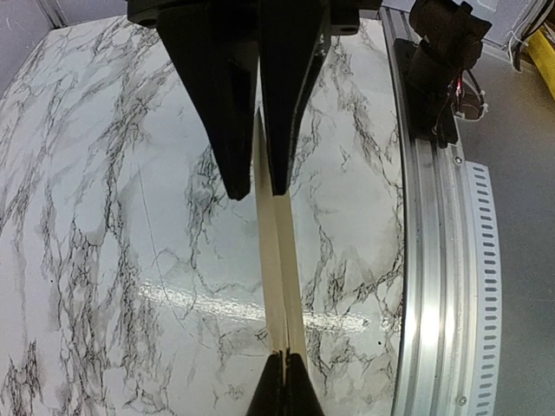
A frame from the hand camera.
The point at (203, 284) — depth?
25.8 centimetres

the point at (173, 213) vs the point at (313, 364), which is further away
the point at (173, 213)

If I'm looking through this camera, how far away is the point at (376, 14)?
43.2 centimetres

At what distance from the camera does the point at (363, 228) appear?
28.0 centimetres

What's the depth to the point at (151, 308)?
24.9 centimetres

Estimate how far from the lens the point at (465, 392) is.
22.3 centimetres

distance the point at (151, 308) and the point at (203, 284)
5.8 centimetres

